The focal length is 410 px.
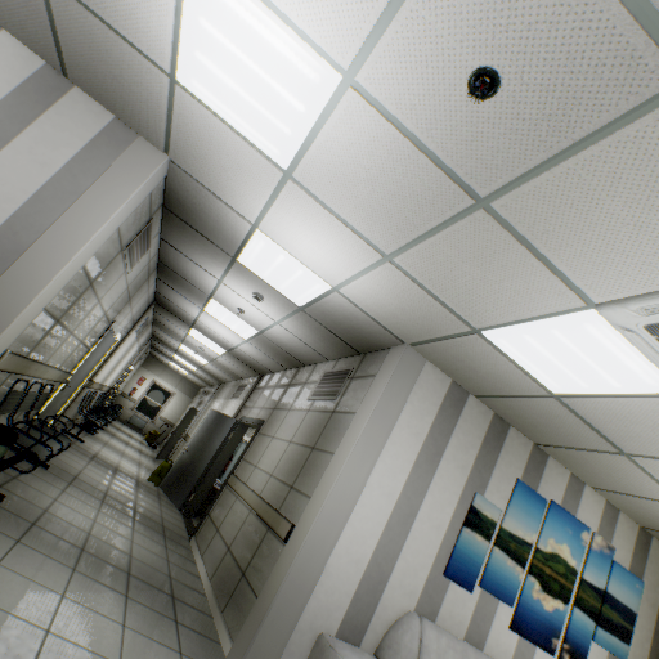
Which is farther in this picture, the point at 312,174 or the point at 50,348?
the point at 50,348

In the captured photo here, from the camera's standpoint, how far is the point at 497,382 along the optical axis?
4.13 m

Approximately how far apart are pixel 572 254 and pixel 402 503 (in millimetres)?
2840

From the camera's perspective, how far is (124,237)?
13.5ft

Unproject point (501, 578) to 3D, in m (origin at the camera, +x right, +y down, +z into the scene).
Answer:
(1.80, 2.62, 4.44)

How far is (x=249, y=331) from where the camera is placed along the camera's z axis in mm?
7158

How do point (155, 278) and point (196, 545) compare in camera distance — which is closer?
point (196, 545)

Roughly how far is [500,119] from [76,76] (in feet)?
11.2

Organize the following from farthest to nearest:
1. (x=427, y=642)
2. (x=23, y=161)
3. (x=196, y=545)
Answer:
1. (x=196, y=545)
2. (x=427, y=642)
3. (x=23, y=161)

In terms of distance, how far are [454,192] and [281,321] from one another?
380 cm

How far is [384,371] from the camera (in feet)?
14.6

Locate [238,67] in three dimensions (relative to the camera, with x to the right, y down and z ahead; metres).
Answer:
(-0.55, -1.57, 2.43)

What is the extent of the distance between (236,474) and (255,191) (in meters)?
4.83

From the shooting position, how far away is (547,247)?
8.01 feet

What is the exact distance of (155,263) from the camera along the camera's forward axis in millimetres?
6406

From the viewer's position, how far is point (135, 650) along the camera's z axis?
2813 millimetres

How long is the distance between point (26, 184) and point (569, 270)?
4.00m

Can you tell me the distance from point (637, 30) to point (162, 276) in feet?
22.4

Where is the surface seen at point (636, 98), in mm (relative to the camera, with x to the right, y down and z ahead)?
(1169, -885, 1637)

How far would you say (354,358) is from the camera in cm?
549

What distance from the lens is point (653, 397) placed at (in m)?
3.12

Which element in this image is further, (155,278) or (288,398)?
(155,278)

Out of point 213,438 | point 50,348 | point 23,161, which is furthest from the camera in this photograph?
point 213,438
